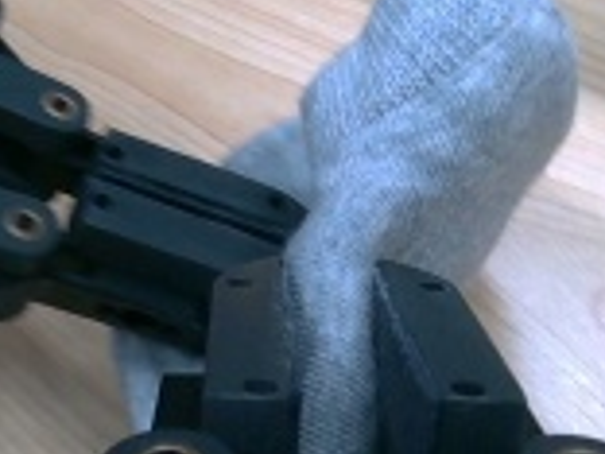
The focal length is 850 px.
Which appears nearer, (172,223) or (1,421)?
(172,223)

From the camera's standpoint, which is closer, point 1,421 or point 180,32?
point 1,421

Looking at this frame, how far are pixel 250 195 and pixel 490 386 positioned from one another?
69 mm

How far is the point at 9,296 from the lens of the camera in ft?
0.378

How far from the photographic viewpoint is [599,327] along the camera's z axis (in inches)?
5.86

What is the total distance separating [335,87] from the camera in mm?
100

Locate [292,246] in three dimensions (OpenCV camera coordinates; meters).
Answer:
(-0.001, 0.002, 0.102)

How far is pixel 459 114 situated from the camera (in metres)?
0.093

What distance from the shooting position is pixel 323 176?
101 mm

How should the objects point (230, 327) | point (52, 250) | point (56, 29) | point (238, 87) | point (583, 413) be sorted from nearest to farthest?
point (230, 327) < point (52, 250) < point (583, 413) < point (238, 87) < point (56, 29)

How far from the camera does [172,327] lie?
0.128 meters

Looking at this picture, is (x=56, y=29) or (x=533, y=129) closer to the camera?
(x=533, y=129)

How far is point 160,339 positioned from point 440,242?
0.051m

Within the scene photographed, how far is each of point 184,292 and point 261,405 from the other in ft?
0.193

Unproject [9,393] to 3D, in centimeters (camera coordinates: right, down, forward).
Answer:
(-5.6, 3.2, 15.6)

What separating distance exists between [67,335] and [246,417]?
10.2 cm

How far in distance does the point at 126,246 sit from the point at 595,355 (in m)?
0.082

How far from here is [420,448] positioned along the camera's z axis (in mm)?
73

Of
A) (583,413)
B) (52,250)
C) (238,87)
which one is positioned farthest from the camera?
(238,87)

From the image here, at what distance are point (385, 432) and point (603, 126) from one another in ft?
0.374

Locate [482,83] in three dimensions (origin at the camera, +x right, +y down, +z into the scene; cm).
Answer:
(1.9, -1.5, 9.3)

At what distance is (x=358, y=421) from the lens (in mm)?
89

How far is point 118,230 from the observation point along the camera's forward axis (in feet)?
0.389
